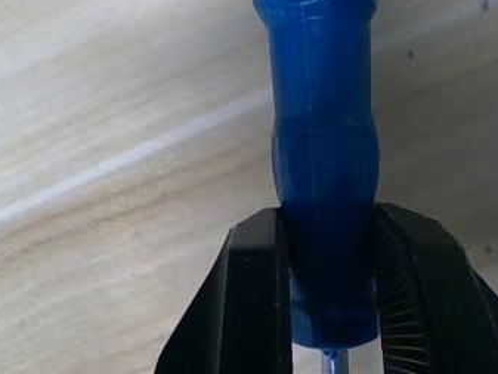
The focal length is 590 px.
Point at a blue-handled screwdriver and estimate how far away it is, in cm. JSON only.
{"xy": [316, 42], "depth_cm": 9.4}
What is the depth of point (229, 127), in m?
0.155
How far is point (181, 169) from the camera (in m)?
0.156
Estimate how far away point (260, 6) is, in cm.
9.9
